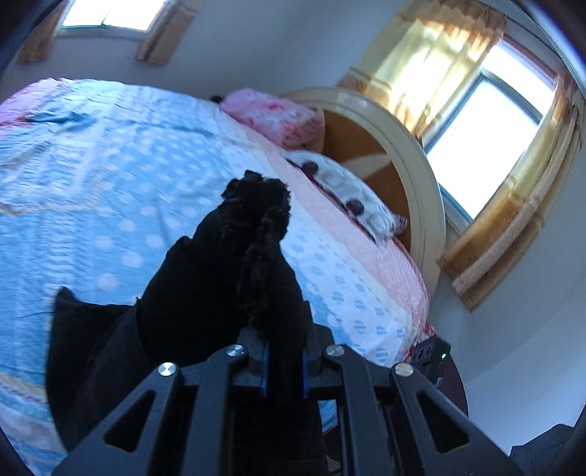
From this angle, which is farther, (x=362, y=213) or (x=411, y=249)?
(x=411, y=249)

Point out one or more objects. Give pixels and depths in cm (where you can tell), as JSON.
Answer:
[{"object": "pink pillow", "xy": [274, 113], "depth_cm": 109.3}, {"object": "black pants", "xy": [220, 278]}, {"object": "blue dotted bedspread", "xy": [91, 164]}, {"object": "round headboard", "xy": [414, 176], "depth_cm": 99.9}, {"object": "white patterned pillow", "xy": [348, 186], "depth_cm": 91.0}]

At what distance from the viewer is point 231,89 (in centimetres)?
183.0

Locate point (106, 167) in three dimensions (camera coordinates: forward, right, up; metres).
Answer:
(0.345, -0.392, 0.181)

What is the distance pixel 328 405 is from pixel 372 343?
0.510 feet

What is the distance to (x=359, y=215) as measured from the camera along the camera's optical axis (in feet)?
2.88

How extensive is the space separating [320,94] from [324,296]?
1512mm

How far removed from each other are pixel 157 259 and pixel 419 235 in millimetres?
1144

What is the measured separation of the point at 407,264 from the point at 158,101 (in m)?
1.38

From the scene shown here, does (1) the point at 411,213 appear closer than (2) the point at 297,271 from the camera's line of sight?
No

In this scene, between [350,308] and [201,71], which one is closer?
[350,308]

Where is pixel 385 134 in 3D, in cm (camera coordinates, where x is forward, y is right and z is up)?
(106.5, 56.6, 66.6)

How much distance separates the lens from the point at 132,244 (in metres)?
0.29

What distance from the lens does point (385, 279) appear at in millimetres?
603

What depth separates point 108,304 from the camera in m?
0.21

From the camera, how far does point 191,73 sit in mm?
1467

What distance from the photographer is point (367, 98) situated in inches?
43.10

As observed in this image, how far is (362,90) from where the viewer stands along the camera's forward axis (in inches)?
44.76
